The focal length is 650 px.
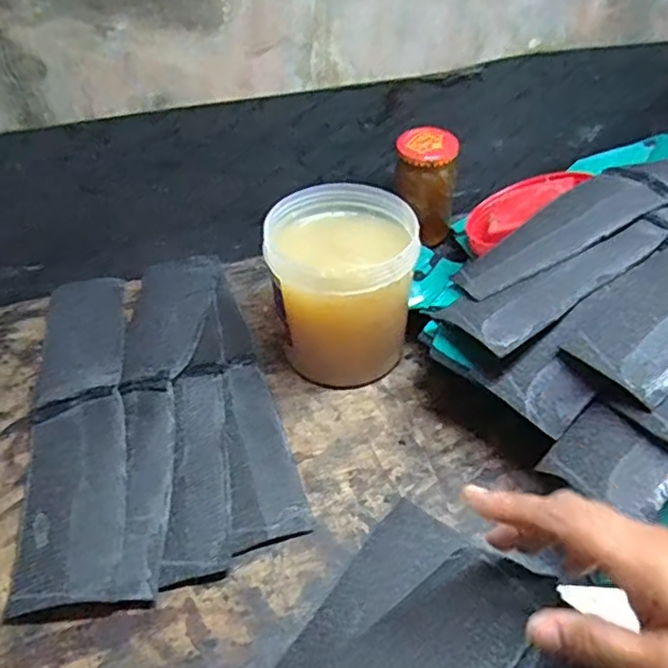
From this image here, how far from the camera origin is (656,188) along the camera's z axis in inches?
20.15

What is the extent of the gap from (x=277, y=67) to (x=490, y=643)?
0.523m

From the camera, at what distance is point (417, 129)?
25.22 inches

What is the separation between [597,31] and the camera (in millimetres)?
692

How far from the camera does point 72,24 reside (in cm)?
54.8

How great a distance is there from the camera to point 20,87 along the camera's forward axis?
573 millimetres

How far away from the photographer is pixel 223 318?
1.981ft

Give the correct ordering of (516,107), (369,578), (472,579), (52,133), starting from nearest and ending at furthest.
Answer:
(472,579) → (369,578) → (52,133) → (516,107)

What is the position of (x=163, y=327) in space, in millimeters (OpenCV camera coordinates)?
(-157, -6, 596)

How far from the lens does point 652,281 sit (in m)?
0.454

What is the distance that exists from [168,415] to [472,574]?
261mm

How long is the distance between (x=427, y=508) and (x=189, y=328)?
269 mm

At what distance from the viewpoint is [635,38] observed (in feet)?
2.326

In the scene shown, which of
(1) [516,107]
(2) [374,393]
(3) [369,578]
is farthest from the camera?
(1) [516,107]

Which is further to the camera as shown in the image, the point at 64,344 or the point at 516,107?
the point at 516,107

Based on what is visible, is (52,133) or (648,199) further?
(52,133)

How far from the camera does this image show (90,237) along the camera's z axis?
680 millimetres

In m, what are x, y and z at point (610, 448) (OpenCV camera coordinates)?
(0.175, 0.072, 0.407)

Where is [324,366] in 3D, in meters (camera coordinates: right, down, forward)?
(-0.008, 0.028, 0.542)

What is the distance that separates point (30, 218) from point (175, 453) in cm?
32.0

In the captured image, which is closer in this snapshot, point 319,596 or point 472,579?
point 472,579

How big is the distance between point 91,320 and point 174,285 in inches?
3.49

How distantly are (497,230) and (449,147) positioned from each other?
0.115 m
